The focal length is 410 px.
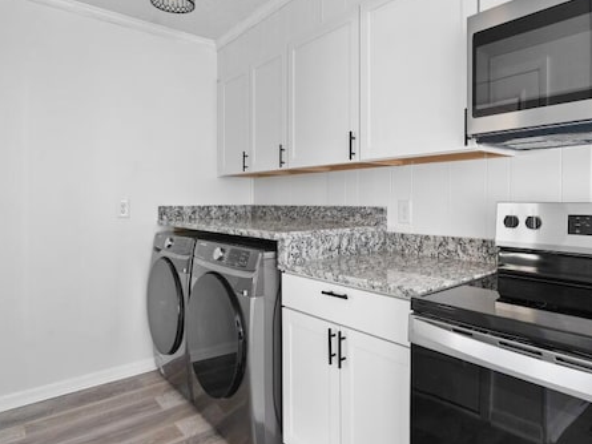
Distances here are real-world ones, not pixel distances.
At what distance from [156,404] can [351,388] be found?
148 cm

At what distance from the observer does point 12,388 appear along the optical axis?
2549mm

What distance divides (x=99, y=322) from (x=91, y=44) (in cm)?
175

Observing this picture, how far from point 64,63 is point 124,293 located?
58.2 inches

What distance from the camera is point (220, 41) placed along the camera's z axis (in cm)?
307

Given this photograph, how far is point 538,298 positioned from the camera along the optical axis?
1154mm

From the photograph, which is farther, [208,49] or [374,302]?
[208,49]

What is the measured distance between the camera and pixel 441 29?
56.8 inches

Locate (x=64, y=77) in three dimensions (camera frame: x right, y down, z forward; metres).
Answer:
(-1.39, -0.88, 2.61)

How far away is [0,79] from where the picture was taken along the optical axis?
242 centimetres

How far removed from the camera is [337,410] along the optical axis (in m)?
1.56

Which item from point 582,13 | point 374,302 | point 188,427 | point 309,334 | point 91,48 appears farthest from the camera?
point 91,48

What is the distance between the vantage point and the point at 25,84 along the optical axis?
249cm

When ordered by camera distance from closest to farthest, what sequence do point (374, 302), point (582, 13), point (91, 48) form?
point (582, 13) < point (374, 302) < point (91, 48)

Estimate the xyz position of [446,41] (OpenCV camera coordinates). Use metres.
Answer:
(0.55, -0.66, 1.43)

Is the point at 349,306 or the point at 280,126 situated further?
the point at 280,126

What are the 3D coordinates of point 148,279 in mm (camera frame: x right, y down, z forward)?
(-969, 378, 2893)

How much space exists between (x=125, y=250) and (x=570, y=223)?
8.41 ft

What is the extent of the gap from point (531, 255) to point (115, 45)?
2.73 metres

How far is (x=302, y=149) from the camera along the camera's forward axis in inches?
87.2

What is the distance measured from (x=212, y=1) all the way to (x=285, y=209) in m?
1.38

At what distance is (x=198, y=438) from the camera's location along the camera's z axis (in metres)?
2.14

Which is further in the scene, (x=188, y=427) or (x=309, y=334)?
(x=188, y=427)
